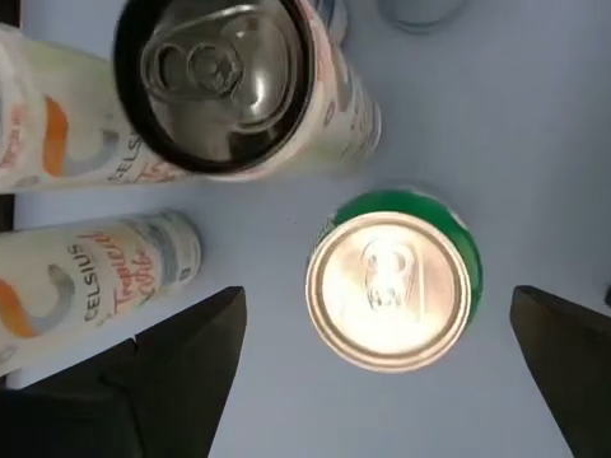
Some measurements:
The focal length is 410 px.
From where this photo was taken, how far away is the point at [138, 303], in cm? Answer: 22.1 centimetres
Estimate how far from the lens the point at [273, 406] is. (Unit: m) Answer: 0.285 metres
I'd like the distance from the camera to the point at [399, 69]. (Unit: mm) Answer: 232 millimetres
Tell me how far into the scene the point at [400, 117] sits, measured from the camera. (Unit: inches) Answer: 9.3 inches
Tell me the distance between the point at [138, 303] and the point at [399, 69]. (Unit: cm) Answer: 19.2 centimetres
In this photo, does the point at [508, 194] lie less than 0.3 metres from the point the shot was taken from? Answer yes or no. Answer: yes
